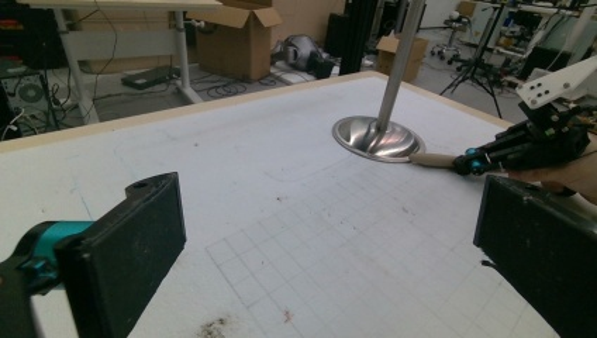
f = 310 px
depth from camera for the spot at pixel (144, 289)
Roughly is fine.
About 7 centimetres
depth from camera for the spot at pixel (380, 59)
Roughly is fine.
About 273 centimetres
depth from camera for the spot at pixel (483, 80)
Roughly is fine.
About 303 centimetres
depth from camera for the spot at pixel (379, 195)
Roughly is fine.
About 37 centimetres
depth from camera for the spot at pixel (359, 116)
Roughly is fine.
About 55 centimetres
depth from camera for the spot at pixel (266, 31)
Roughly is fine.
About 229 centimetres
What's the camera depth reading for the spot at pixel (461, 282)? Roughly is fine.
About 28 centimetres
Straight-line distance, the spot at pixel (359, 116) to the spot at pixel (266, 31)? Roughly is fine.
About 201 centimetres
